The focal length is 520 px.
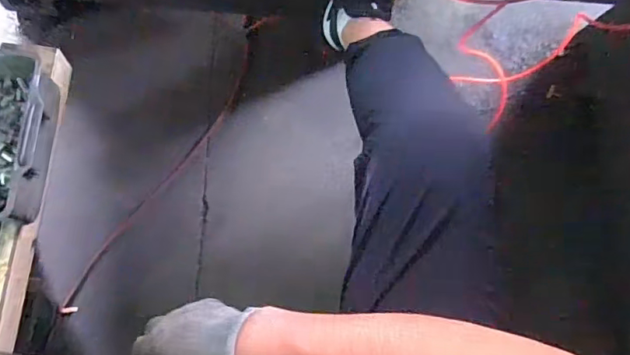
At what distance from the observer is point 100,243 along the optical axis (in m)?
1.468

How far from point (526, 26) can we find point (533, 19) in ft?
0.107

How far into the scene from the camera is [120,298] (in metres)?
1.465

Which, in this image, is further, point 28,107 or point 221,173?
point 221,173

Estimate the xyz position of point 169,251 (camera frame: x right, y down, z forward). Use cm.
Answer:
(-43.0, 21.7, 150.4)

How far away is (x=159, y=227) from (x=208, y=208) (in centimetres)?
15.9

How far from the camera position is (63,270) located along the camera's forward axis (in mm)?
1427

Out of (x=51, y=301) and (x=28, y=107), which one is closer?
(x=28, y=107)

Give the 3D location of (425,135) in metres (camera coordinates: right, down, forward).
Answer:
(0.093, -0.037, 0.458)

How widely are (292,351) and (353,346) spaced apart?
0.051 meters

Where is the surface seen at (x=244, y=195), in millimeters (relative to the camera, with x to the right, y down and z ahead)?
(-211, 51, 1519)

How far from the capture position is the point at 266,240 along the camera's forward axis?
1.506 metres

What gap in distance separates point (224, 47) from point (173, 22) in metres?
0.167

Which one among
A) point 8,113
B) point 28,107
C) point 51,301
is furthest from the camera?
point 51,301

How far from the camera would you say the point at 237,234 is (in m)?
1.513

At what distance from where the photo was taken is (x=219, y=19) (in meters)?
1.489

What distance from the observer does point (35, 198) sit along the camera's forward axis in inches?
25.81

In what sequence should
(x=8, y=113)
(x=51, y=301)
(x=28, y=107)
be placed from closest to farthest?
(x=28, y=107) < (x=8, y=113) < (x=51, y=301)

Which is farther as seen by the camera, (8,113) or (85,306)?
(85,306)

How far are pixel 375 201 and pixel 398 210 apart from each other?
0.092ft

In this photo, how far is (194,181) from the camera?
1.525 metres

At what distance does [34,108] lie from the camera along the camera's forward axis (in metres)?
0.614

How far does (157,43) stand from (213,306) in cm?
116.3
